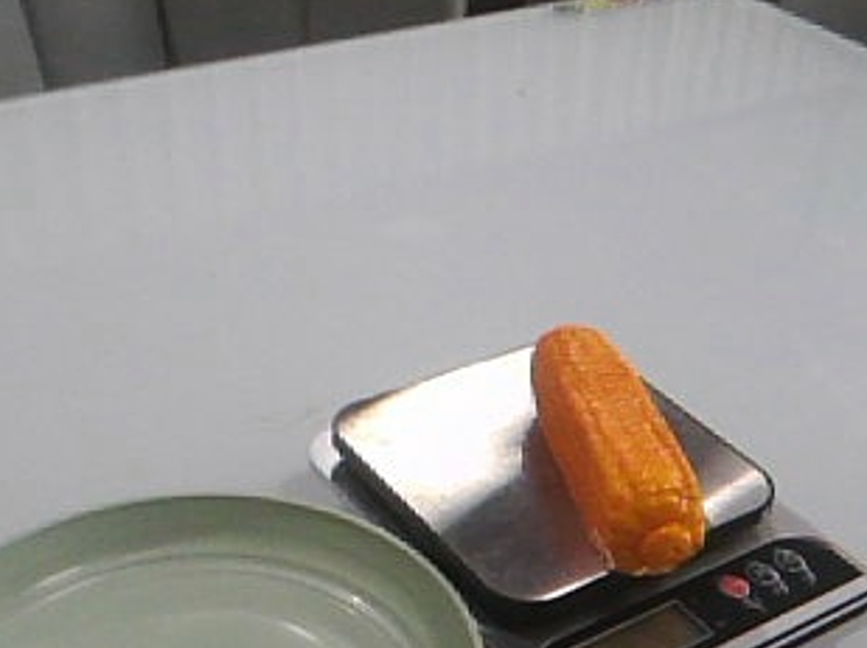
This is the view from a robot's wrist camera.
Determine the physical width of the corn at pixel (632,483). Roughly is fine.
roughly 4 cm
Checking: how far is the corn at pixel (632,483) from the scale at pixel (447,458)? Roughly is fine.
roughly 10 cm
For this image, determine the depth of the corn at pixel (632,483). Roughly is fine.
roughly 47 cm
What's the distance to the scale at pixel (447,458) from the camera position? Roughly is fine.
roughly 54 cm
